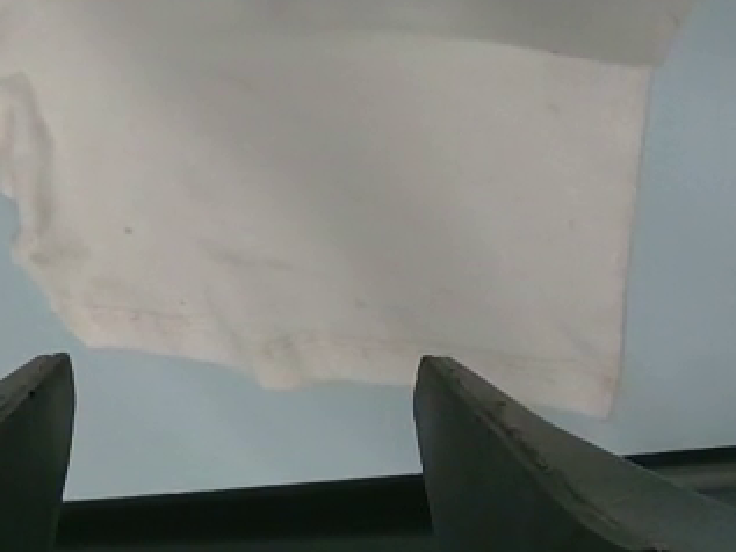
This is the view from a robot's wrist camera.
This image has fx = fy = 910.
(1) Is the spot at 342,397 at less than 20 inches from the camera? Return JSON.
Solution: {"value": true}
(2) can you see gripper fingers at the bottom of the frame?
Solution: yes, two dark ones
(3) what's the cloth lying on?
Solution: a pale blue surface
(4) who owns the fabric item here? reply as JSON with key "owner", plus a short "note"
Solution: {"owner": null, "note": "can't tell from the photo"}
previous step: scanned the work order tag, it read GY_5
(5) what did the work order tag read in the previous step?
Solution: GY_5
